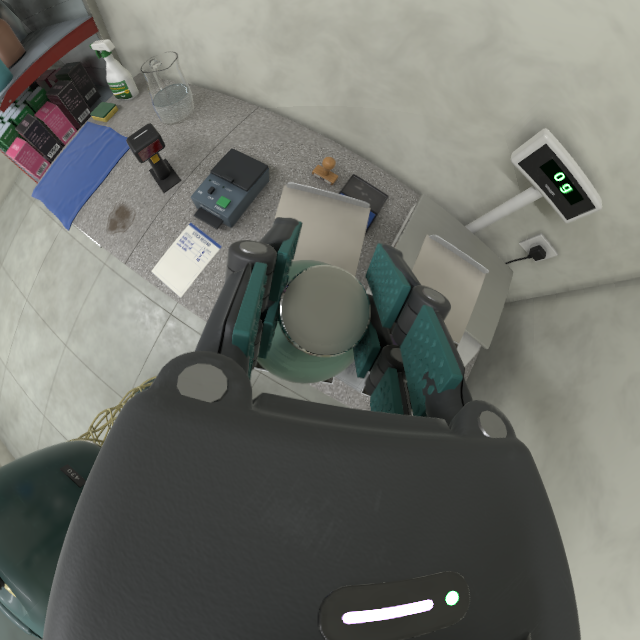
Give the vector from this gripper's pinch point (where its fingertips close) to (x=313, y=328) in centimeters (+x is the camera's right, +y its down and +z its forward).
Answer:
(-0.6, 1.7, -1.1)

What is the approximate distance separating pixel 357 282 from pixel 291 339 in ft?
0.13

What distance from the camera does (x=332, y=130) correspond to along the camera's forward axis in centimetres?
60.5

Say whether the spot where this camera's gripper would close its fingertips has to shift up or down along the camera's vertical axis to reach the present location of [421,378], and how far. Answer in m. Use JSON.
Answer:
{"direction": "down", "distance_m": 0.030}

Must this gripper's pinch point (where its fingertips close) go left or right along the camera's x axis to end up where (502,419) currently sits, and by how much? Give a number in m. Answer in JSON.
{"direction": "right", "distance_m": 0.037}

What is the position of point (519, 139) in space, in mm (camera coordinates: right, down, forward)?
(380, -343, 338)

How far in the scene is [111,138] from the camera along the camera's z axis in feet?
1.75

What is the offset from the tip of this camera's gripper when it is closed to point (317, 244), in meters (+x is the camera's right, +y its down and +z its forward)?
(-0.006, -0.072, 0.173)

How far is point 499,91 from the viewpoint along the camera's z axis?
278 mm

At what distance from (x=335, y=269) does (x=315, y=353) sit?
0.126ft

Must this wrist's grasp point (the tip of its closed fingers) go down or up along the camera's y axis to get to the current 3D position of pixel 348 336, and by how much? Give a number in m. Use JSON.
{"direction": "down", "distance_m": 0.021}

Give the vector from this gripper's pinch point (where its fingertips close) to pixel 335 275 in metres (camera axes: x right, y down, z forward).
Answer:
(0.003, -0.006, -0.008)

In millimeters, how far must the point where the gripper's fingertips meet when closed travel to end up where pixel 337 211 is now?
206

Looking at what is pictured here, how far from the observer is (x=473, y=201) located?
0.57 m

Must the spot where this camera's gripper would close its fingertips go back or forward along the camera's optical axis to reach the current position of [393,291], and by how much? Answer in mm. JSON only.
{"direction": "back", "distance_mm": 28}

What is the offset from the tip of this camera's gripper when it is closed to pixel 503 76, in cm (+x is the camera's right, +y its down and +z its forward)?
(30.1, -39.0, 11.7)

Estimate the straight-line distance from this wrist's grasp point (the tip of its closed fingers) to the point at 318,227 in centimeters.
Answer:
19.4

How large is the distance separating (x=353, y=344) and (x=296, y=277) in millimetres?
39

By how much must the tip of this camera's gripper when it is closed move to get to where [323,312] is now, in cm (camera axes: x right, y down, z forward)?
(-0.2, 1.0, -1.0)

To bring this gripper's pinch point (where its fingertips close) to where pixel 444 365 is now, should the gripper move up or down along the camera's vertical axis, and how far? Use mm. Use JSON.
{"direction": "down", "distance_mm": 25}
